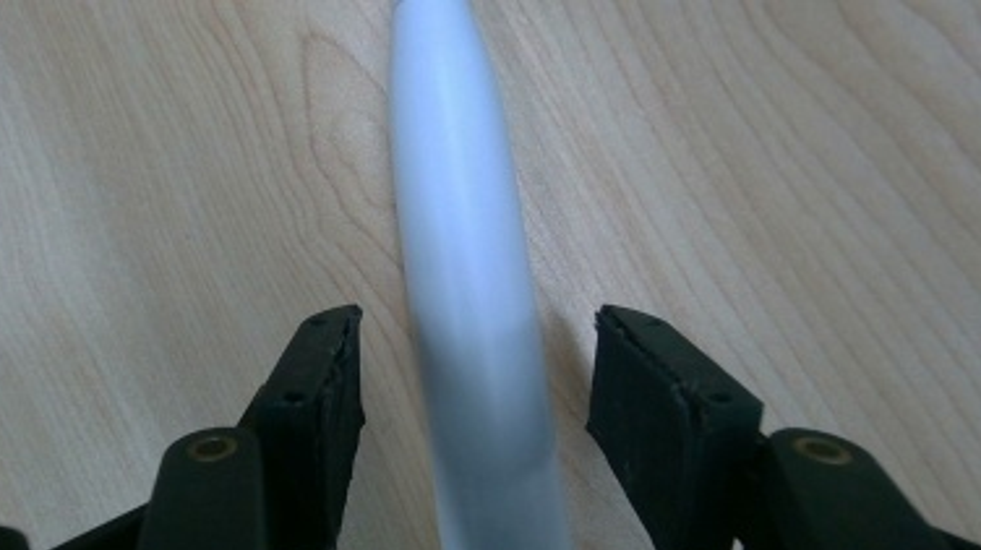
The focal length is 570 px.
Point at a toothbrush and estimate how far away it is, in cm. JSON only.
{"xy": [470, 293], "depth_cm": 11.1}
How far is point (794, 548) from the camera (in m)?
0.056
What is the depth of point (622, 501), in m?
0.124
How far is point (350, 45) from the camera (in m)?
0.130
